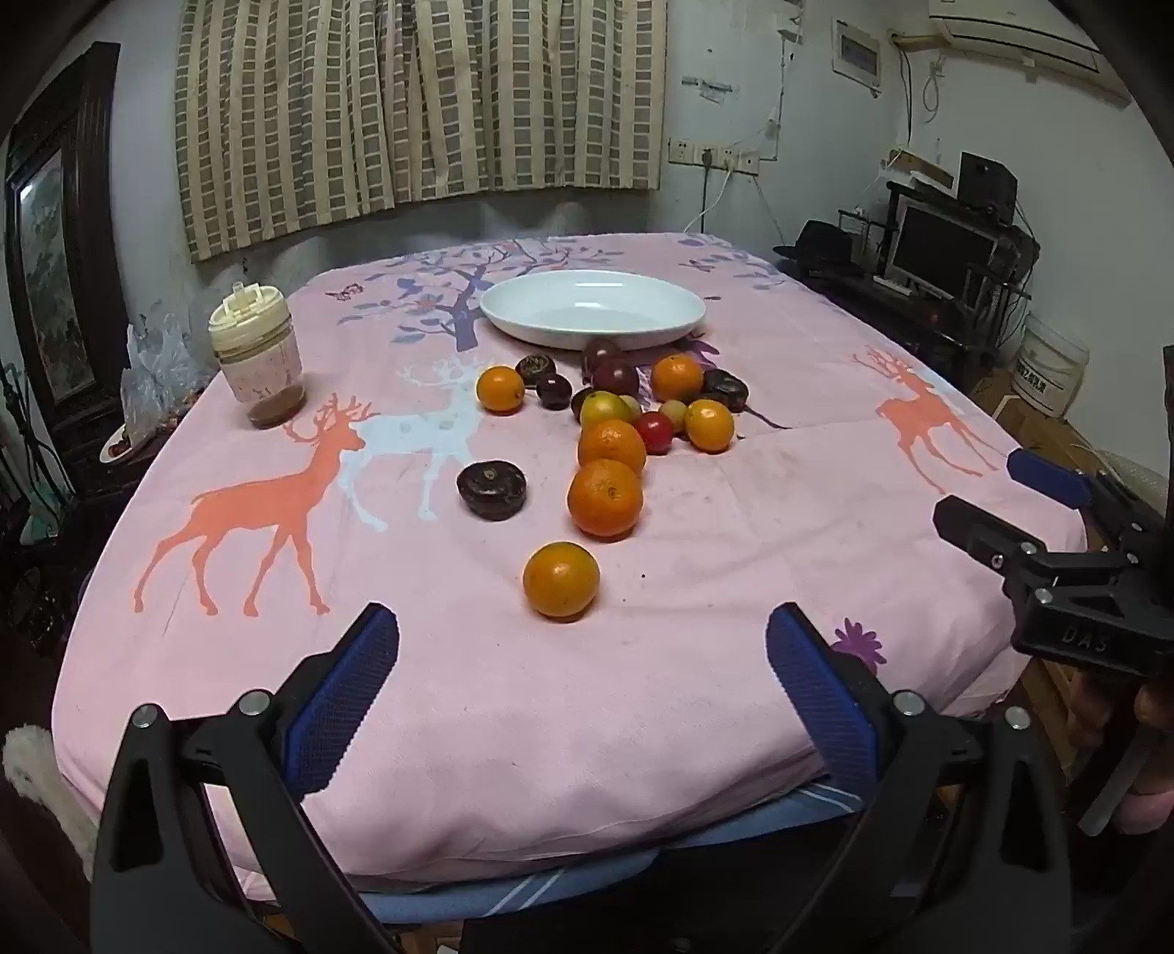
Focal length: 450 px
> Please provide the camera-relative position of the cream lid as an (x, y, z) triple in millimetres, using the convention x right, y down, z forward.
-280, -144, 287
